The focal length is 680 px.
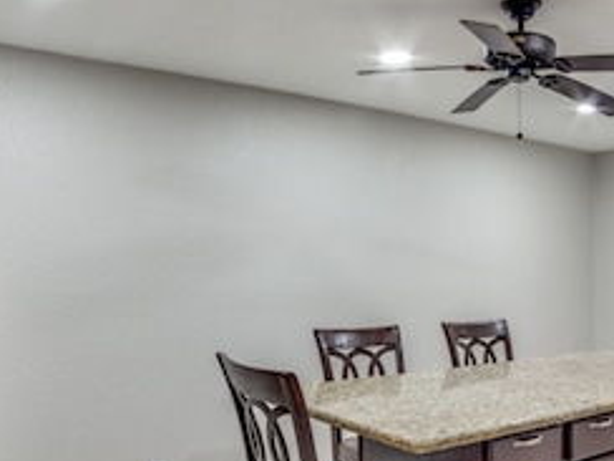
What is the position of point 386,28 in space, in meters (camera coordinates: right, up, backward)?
(0.37, 0.89, -3.09)

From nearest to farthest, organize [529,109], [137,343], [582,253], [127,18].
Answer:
[127,18] → [137,343] → [529,109] → [582,253]

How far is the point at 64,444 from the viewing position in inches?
135

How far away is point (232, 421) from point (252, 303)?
0.68 m

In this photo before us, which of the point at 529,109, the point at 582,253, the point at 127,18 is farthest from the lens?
the point at 582,253

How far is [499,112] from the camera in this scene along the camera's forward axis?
4.46 meters

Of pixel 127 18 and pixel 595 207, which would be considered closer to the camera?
pixel 127 18

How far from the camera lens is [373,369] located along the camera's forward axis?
3.51 metres

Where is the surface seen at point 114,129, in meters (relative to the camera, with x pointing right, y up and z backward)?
(-0.97, 0.50, -3.68)

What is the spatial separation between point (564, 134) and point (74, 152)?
3.50m

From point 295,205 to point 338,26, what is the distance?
1342mm

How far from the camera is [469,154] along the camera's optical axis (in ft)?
16.5

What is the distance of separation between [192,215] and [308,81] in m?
0.99

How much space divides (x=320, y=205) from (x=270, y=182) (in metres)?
0.37

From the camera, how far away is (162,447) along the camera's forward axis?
3.66 metres

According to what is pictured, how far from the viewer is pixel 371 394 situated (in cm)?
243

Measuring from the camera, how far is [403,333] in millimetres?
4575

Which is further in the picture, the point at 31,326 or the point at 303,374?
the point at 303,374

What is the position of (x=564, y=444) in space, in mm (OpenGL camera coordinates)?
(846, -699, -2105)

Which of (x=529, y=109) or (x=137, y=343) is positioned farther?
(x=529, y=109)

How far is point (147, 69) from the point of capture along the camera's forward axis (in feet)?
12.4

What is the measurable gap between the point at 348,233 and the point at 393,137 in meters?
0.77

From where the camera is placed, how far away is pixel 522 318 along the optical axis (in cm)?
526
